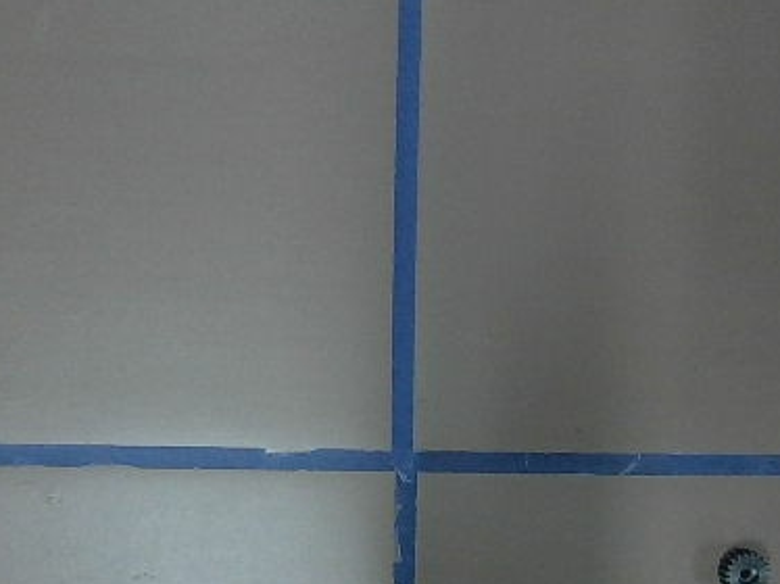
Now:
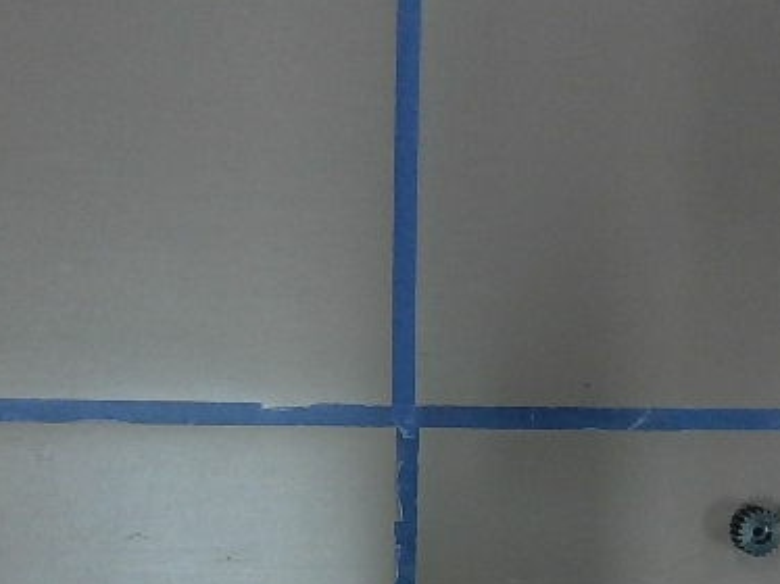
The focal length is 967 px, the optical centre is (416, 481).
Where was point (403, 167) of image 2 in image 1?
[402, 222]
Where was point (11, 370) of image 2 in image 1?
[22, 416]
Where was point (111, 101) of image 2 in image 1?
[121, 158]
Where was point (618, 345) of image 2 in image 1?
[610, 393]
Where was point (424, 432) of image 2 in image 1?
[422, 477]
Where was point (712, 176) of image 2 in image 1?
[700, 231]
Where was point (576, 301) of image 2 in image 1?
[569, 350]
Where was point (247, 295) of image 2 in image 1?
[251, 344]
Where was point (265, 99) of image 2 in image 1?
[270, 156]
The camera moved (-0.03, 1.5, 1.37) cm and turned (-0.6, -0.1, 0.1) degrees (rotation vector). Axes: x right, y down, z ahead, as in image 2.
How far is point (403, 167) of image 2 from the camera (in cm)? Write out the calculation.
In image 1: (402, 222)
Lens distortion: small
Without the rotation = (402, 222) rotated by (0.6, 0.1, -0.1) degrees = (403, 211)
Parallax in y = 211 - 167 = 44 px
Pixels from centre = 211 - 481 = -270 px
Depth = (focal length * move down - pixels from centre * move ahead) / parallax = (967 * 1.5 - (-270) * 1.37) / 44 = (1450.5 - (-369.9)) / 44 = 1820.4 / 44 = 41.4 cm
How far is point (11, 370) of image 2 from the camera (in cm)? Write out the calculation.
In image 1: (22, 416)
Lens distortion: small
Without the rotation = (22, 416) rotated by (0.6, 0.1, -0.1) degrees = (24, 407)
Parallax in y = 407 - 370 = 37 px
Pixels from centre = 407 - 481 = -74 px
Depth = (focal length * move down - pixels from centre * move ahead) / parallax = (967 * 1.5 - (-74) * 1.37) / 37 = (1450.5 - (-101.38)) / 37 = 1551.88 / 37 = 41.9 cm
